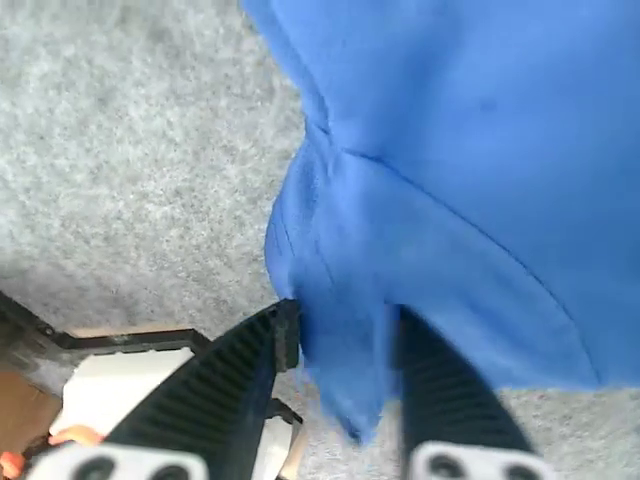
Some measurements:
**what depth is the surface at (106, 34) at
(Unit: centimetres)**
about 12.6 centimetres

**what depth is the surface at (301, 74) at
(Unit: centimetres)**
about 12.1 centimetres

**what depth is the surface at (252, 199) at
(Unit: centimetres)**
about 15.1 centimetres

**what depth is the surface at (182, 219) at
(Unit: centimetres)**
about 15.8 centimetres

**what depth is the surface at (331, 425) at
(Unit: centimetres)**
about 20.9 centimetres

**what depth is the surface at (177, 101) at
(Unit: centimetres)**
about 13.4 centimetres

